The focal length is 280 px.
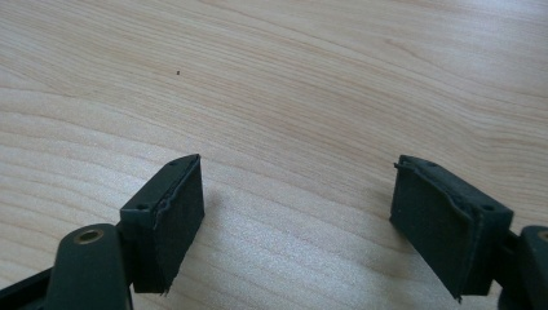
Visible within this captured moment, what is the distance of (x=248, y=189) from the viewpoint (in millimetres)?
111

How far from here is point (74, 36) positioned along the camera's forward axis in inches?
6.02

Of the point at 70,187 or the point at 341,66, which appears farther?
the point at 341,66

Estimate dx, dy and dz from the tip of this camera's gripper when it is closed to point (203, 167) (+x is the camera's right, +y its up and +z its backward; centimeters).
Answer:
(-3.8, 0.3, -0.3)

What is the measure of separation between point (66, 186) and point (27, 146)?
0.097 ft

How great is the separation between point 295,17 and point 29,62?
143mm

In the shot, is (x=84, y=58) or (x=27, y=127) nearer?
(x=27, y=127)

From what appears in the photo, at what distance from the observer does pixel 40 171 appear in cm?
11.4

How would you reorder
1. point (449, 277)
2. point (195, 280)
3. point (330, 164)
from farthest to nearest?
1. point (330, 164)
2. point (195, 280)
3. point (449, 277)

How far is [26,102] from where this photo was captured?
5.16 inches

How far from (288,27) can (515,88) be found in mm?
118

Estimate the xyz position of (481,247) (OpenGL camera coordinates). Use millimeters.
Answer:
(45, -20, -60)

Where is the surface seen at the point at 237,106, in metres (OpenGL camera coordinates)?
(-0.016, 0.023, -0.130)

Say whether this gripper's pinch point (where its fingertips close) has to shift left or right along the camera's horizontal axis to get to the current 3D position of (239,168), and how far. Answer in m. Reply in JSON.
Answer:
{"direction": "left", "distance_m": 0.023}

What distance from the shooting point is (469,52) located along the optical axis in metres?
0.15

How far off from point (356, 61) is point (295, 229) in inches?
3.65

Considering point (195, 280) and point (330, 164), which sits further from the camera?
point (330, 164)

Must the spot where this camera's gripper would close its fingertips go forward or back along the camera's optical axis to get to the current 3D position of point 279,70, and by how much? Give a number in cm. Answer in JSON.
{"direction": "forward", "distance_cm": 2.9}

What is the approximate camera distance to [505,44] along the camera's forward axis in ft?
0.49

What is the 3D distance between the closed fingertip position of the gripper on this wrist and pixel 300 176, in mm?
3

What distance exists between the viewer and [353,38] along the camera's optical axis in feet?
0.50

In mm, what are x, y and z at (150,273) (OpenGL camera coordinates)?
(-28, -27, -63)

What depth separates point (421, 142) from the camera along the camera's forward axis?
121 millimetres

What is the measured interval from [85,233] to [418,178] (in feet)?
0.27

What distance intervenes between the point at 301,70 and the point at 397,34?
0.200 feet

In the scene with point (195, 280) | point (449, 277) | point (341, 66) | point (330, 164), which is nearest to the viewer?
point (449, 277)

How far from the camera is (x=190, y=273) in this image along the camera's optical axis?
3.79 inches
